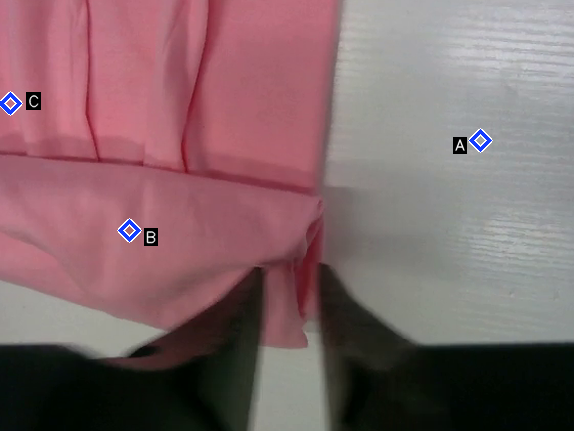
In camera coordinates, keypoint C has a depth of nineteen centimetres.
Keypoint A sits fifteen centimetres from the camera.
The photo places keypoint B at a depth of eighteen centimetres.
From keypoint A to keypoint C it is twenty-one centimetres.
